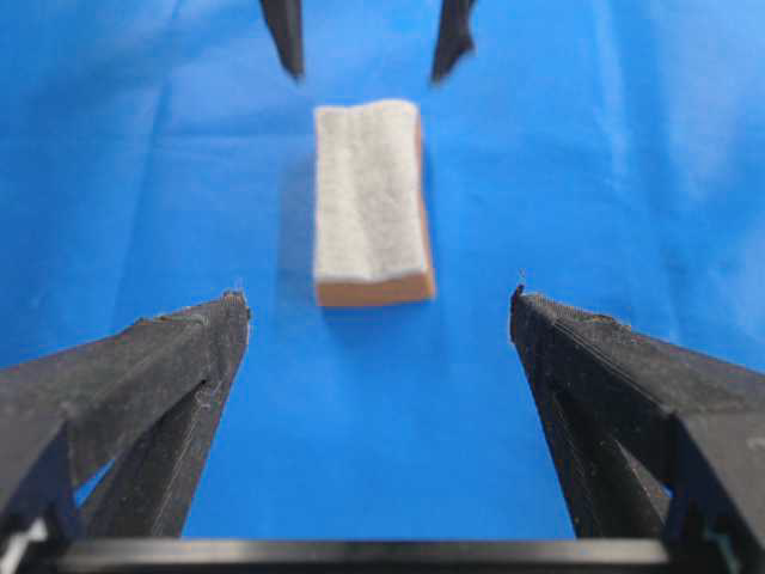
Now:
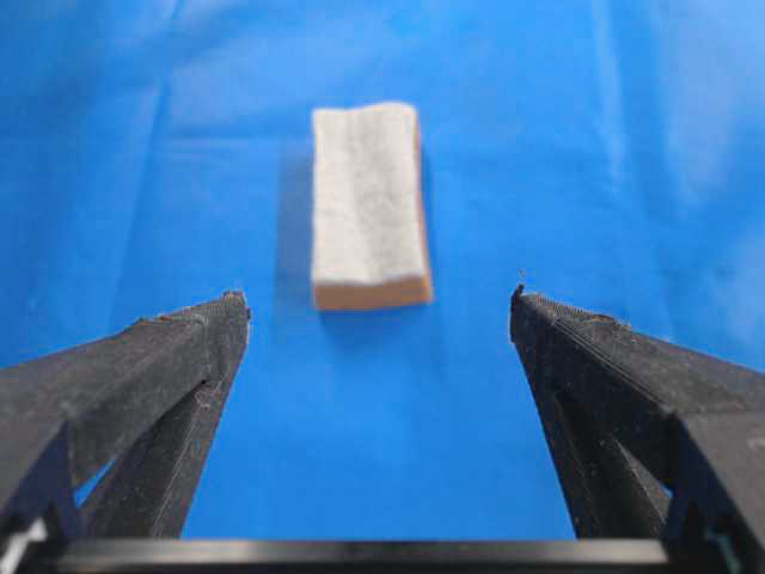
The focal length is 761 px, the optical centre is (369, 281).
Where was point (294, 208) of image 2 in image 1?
[296, 206]
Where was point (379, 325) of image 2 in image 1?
[381, 323]
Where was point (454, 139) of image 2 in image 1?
[456, 136]
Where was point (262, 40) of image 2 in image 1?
[262, 38]
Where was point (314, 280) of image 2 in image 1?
[316, 278]
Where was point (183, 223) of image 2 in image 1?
[184, 221]
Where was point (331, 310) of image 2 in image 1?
[333, 307]
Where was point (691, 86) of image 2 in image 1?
[693, 83]
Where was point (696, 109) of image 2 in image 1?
[698, 105]
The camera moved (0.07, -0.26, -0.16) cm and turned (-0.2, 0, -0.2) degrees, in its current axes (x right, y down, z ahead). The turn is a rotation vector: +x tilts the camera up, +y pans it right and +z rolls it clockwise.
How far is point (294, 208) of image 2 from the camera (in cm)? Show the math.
Same point in image 1: (296, 206)
Lens distortion: small
Without the rotation = (296, 206) rotated by (0.2, 0, 0.2) degrees = (296, 203)
Shift in y = 203 − 208 = -5 px, too small to triangulate
Estimated depth ≈ 41.9 cm
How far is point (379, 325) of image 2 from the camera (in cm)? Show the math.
Same point in image 1: (381, 323)
Lens distortion: small
Without the rotation = (381, 323) rotated by (0.2, 0, 0.2) degrees = (381, 320)
Shift in y = 320 − 325 = -5 px, too small to triangulate
Estimated depth ≈ 37.9 cm
